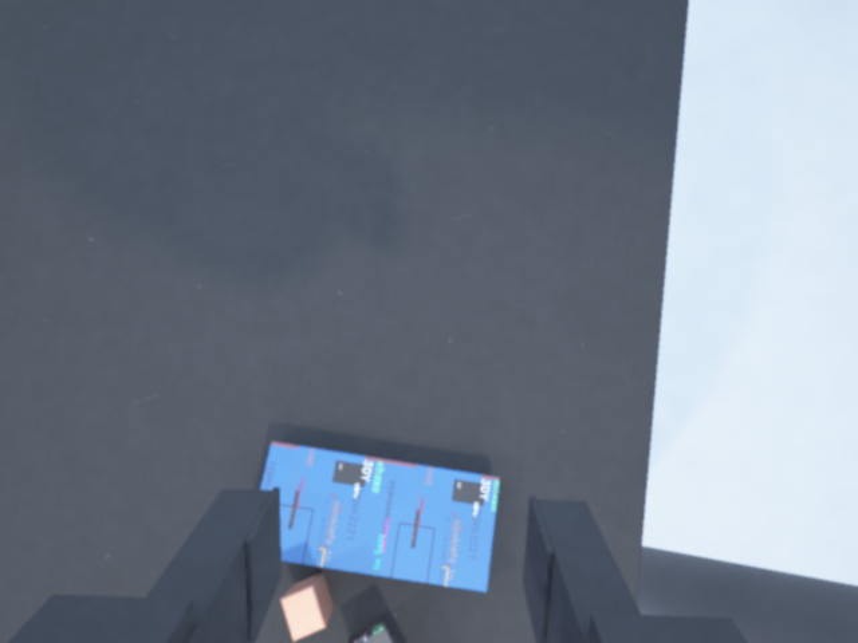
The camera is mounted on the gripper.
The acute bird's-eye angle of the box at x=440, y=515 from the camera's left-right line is 9°.
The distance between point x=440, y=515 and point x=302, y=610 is 0.085 m.
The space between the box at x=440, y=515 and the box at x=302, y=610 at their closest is 0.005 m.
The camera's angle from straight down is 17°.
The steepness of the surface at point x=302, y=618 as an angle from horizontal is 0°.
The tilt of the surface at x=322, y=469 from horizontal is 0°.
